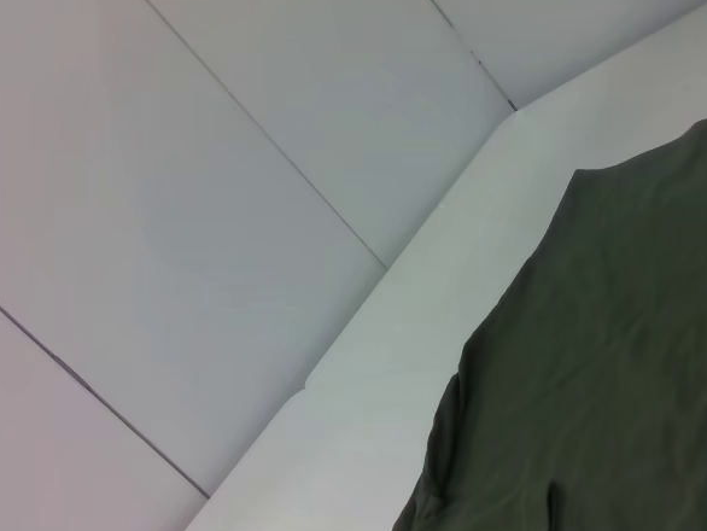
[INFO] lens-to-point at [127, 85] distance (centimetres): 87.9
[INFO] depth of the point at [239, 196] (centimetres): 93.3
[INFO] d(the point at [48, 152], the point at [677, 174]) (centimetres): 63.8
